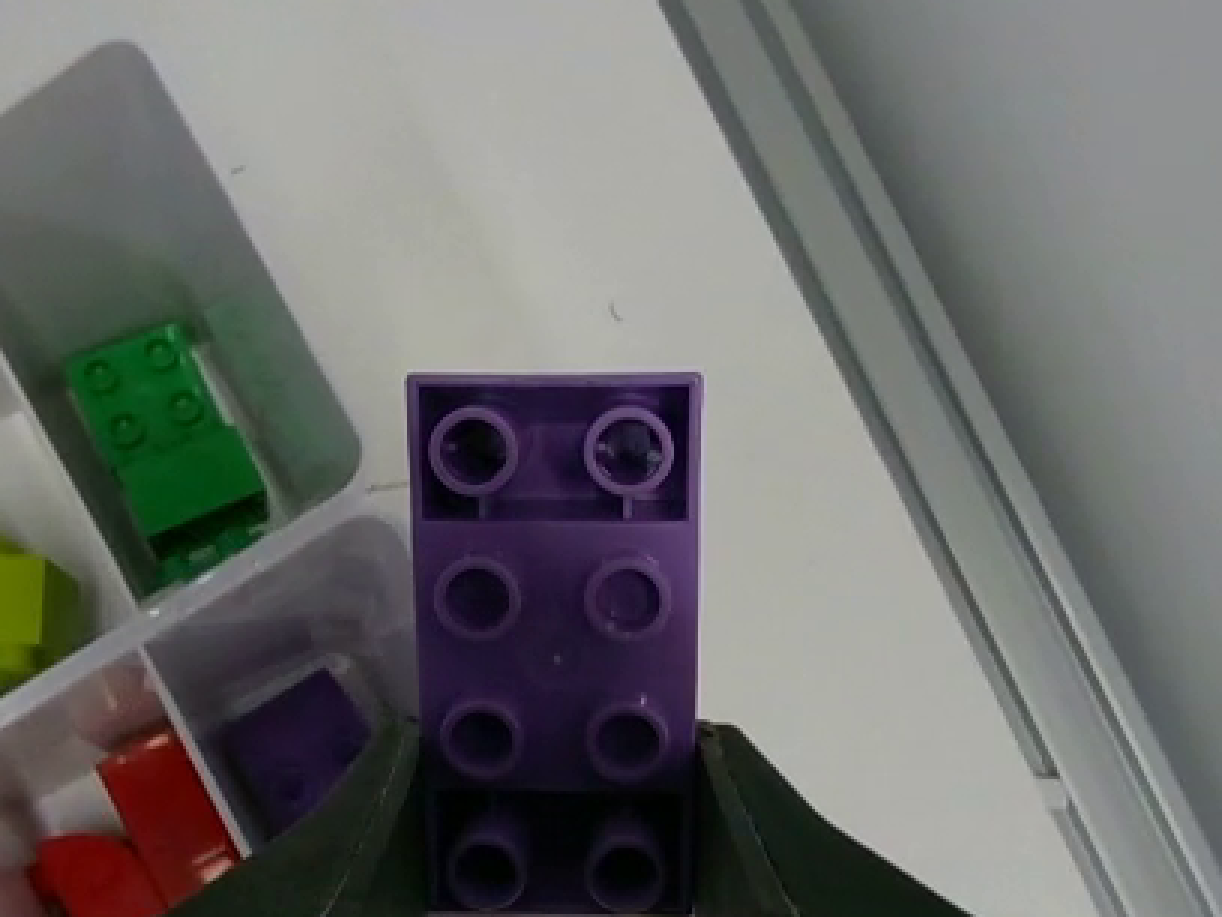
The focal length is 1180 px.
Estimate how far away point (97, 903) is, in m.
0.270
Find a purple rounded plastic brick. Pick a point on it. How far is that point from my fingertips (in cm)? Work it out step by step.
Where the fingertips would meet: pixel (562, 758), depth ≈ 14.9 cm
Purple rounded plastic brick: pixel (627, 873), depth ≈ 13.9 cm
Ahead = object depth - fingertip depth = 13.9 - 14.9 = -1.0 cm
Right of the fingertips ≈ 0.8 cm
Down from the fingertips ≈ 1.2 cm
Total distance = sqrt(ahead^2 + right^2 + down^2) = sqrt((-1.0)^2 + 0.8^2 + 1.2^2) = 1.8 cm
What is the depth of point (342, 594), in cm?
25.0
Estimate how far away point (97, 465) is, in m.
0.299
